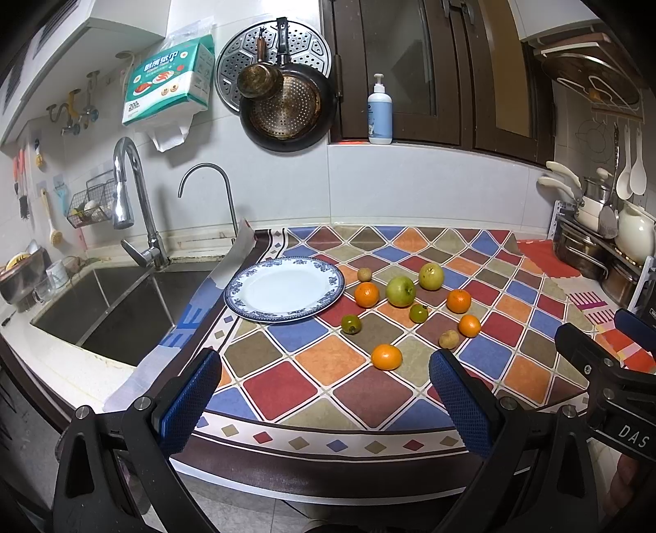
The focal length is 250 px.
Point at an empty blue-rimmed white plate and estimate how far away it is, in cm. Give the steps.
Position in the image: (285, 292)
Endpoints: (225, 297), (344, 282)
Apparent size = √((344 - 225)² + (297 - 282)²) = 120 px
Real size ≈ 21.5 cm
Depth = focal length · real size / apparent size = 250 · 21.5 / 120 = 44.8 cm
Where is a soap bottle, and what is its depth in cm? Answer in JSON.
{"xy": [380, 113], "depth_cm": 49.5}
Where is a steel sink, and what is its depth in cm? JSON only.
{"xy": [111, 304], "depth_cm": 47.6}
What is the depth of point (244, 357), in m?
0.319
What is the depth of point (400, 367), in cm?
29.1
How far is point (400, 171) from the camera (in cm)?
56.1
